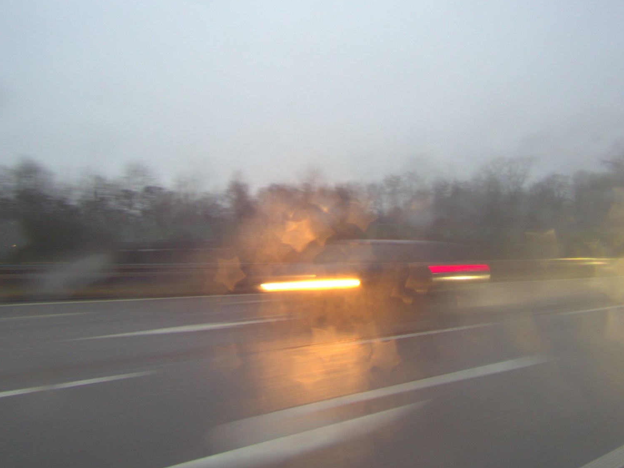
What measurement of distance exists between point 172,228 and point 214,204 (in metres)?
4.68

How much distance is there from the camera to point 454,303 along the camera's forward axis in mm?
8934

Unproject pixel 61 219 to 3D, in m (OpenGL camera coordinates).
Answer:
(-16.38, 0.93, -26.13)

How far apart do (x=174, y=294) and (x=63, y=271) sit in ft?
8.45

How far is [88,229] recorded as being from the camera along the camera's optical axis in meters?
26.6

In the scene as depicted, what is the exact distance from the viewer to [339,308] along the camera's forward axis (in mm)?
8058

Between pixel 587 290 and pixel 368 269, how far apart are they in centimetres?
772

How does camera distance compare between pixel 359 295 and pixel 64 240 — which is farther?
pixel 64 240

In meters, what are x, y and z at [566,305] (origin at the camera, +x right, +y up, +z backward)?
(5.63, -1.53, -9.40)

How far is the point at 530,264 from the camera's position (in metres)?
17.6

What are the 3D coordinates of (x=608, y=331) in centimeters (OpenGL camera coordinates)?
(470, -149, -676)

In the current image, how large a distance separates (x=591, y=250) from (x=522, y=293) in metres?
12.1

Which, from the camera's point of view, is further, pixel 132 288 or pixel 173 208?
pixel 173 208

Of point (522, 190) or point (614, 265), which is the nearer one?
point (614, 265)

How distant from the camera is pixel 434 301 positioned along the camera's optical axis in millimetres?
8742

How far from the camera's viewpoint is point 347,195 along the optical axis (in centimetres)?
4073

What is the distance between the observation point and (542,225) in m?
17.5

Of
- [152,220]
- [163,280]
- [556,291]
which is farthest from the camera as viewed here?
[152,220]

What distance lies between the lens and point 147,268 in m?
10.0

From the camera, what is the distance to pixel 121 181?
123 ft

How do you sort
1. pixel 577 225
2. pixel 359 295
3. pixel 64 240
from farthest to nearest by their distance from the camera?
pixel 64 240 > pixel 577 225 > pixel 359 295

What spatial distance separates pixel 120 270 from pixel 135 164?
111ft

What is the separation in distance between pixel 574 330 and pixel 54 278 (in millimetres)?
10640
